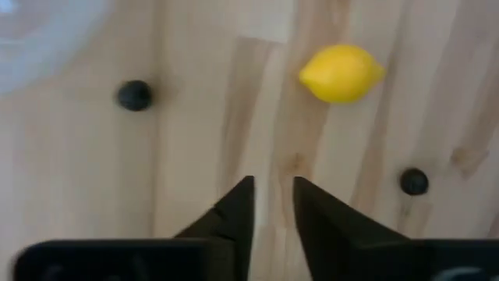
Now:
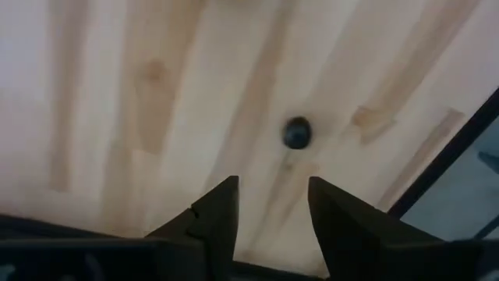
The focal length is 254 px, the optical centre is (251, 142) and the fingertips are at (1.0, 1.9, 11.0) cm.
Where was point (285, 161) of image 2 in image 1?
[404, 206]
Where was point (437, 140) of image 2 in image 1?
out of view
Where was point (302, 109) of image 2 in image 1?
[411, 160]
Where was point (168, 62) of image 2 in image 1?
[304, 151]
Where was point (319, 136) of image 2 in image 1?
[428, 179]
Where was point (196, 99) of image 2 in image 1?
[326, 175]
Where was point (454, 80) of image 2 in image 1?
out of view
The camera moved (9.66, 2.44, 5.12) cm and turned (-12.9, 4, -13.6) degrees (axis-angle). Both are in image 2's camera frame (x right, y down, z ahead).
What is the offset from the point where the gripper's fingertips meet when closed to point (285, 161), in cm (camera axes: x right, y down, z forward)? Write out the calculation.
In image 1: (404, 206)
Lens distortion: small
Corrected for the turn = (404, 206) rotated by (12.9, -4, 13.6) degrees = (364, 176)
Disparity in x = 364 - 285 = 79 px
Pixels from centre = 364 - 251 = 113 px
Depth = (focal length × move right - pixels from centre × move ahead) / disparity = (254 × 9.66 - 113 × 5.12) / 79 = (2453.64 - 578.56) / 79 = 1875.08 / 79 = 23.7 cm
Right of the camera = (x - centre x) × depth / focal length = (285 - 251) × 23.7 / 254 = 3.2 cm
Down from the camera = (y - centre y) × depth / focal length = (161 - 142) × 23.7 / 254 = 1.8 cm
From the fingertips = (right, down, depth) - fingertips = (3.2, 1.8, 23.7) - (1.0, 1.9, 11.0) = (2.2, -0.1, 12.7) cm
Between the fingers? no
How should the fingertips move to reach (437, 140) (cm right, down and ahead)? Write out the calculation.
In image 1: out of view, so can't triangulate
Depth by eye ≈ 24.5 cm
Right of the camera ≈ 18.2 cm
Down from the camera ≈ -0.3 cm
From the fingertips = (right, down, depth) - fingertips = (18.2, -0.3, 24.5) - (1.0, 1.9, 11.0) = (17.2, -2.2, 13.5) cm
Between the fingers? no
